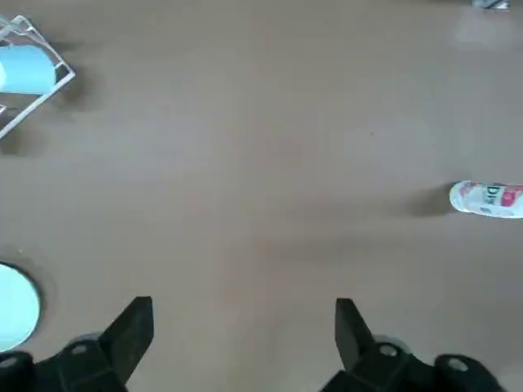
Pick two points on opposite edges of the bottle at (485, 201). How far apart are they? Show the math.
Actual span ~ 5.9 cm
Opposite edges: (485, 215), (487, 184)
Span in the image = sqrt((487 - 485)**2 + (215 - 184)**2) = 31 px
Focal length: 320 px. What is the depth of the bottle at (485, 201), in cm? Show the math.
Depth = focal length * actual span / span in the image = 320 * 5.9 / 31 = 60.9 cm
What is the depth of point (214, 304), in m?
0.67
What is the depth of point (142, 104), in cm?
62.3
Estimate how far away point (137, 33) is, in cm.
60.9
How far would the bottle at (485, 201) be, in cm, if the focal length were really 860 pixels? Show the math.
Depth = focal length * actual span / span in the image = 860 * 5.9 / 31 = 163.7 cm
